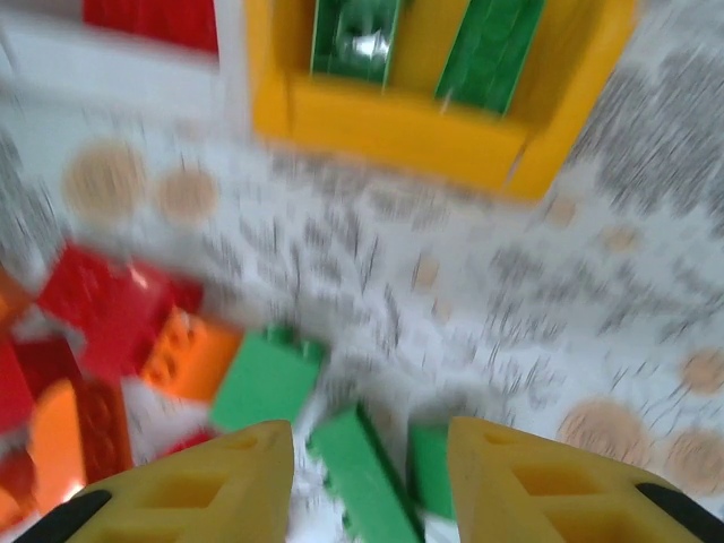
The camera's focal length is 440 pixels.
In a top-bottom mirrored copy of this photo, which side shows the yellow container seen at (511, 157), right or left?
Right.

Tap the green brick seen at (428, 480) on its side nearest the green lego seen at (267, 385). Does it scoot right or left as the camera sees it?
Right.

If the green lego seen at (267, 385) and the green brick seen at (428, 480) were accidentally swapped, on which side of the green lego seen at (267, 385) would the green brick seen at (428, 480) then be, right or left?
Left.

